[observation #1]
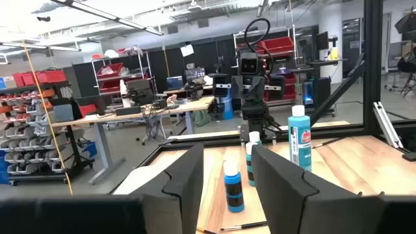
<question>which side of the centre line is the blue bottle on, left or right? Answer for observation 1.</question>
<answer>Right.</answer>
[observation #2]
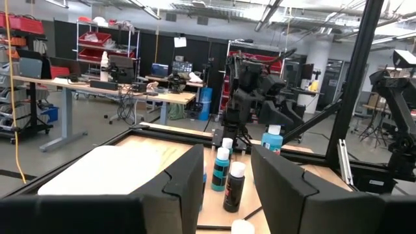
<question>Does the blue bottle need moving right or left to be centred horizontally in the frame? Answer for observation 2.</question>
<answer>Left.</answer>
